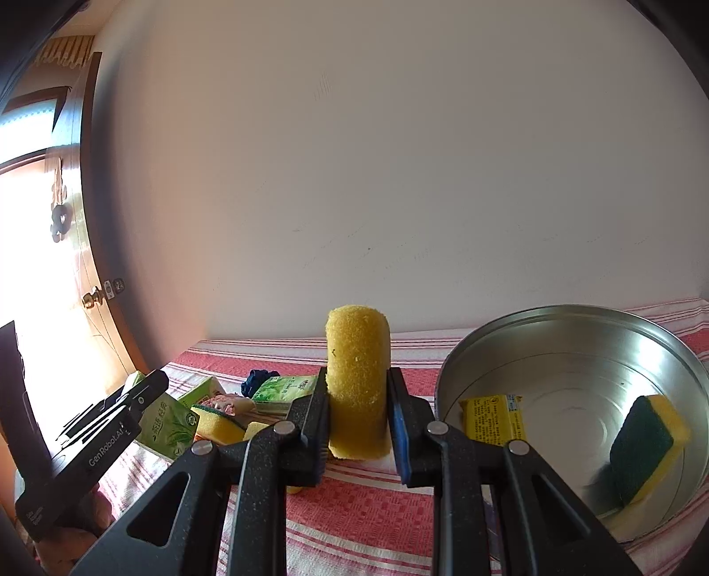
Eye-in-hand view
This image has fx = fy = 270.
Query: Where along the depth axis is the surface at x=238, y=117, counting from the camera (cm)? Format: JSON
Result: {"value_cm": 36.4}
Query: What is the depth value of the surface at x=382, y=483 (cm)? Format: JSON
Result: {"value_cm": 18.3}
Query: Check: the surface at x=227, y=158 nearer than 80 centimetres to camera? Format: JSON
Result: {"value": true}
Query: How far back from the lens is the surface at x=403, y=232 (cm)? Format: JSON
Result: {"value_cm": 36.8}
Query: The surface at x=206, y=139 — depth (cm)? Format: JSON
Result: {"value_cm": 40.3}
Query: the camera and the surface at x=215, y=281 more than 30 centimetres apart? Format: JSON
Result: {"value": true}
